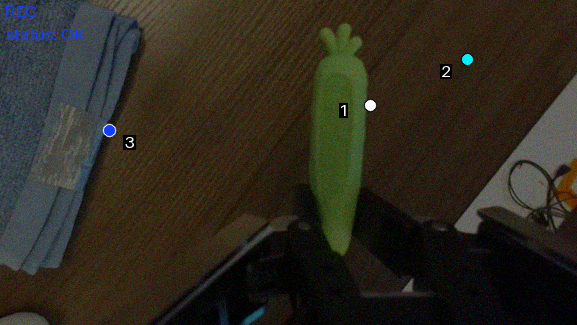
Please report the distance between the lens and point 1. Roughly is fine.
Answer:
roughly 28 centimeters
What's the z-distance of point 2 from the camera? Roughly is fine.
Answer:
roughly 29 centimeters
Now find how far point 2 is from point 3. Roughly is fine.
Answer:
roughly 26 centimeters
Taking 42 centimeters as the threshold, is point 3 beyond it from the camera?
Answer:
nope
